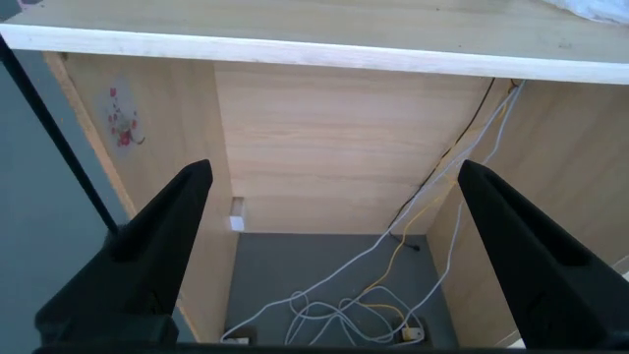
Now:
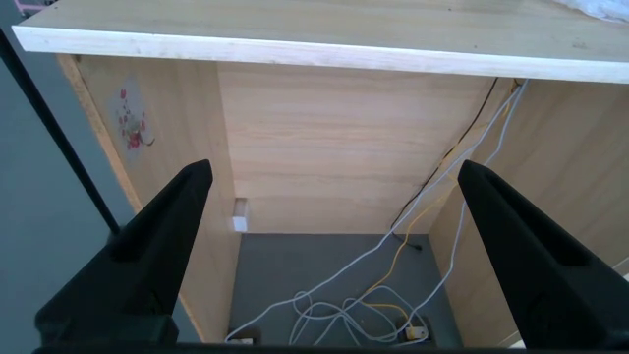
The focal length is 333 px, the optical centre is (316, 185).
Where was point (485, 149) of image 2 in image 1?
[482, 150]
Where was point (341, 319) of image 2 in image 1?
[337, 319]
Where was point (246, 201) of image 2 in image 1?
[243, 200]
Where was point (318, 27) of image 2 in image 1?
[304, 26]
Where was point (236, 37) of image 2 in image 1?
[220, 36]
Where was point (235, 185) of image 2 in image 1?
[232, 184]
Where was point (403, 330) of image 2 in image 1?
[399, 331]
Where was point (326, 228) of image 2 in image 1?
[324, 228]
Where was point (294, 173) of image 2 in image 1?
[291, 173]
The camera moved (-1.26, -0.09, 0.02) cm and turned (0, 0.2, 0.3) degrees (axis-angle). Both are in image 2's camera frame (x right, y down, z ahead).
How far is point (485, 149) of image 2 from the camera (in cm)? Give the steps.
Match in image 1: (482, 150)
Lens distortion: small
With the camera's turn undone = (482, 150) rotated by (0, -0.2, -0.3) degrees = (480, 149)
Parallax in x = 480 - 485 = -5 px, too small to triangulate
Depth by eye ≈ 93.7 cm
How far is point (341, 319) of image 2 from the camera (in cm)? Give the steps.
Match in image 1: (337, 319)
Lens distortion: small
With the camera's turn undone = (337, 319) rotated by (0, -0.2, -0.3) degrees = (337, 319)
Parallax in x = 337 - 341 = -4 px, too small to triangulate
Depth by eye ≈ 107.5 cm
